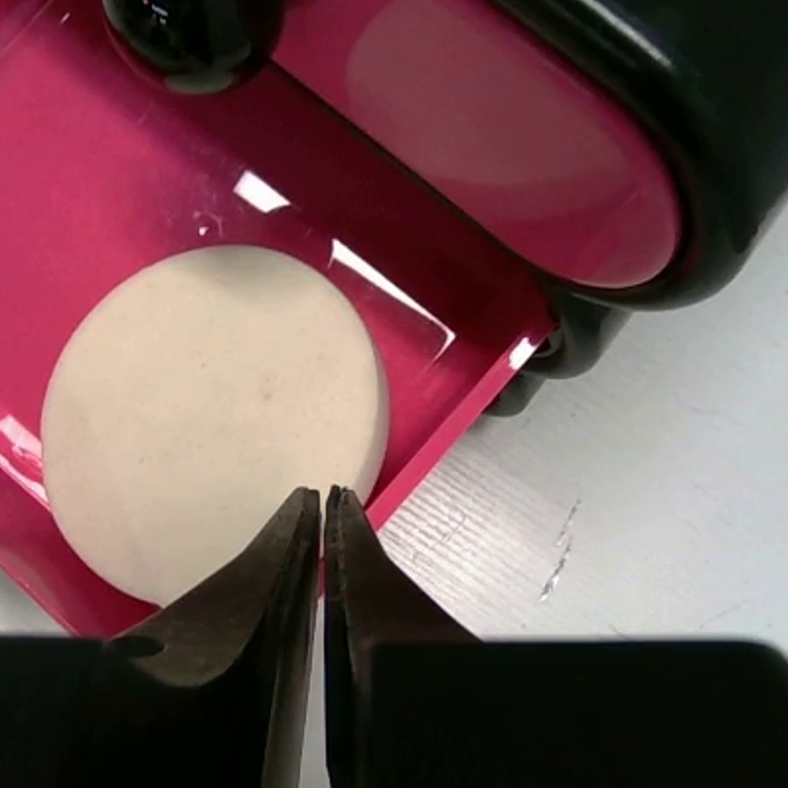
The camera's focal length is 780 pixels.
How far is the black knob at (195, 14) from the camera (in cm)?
12.6
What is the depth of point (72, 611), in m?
0.176
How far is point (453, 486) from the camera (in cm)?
27.2
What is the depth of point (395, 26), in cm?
12.0
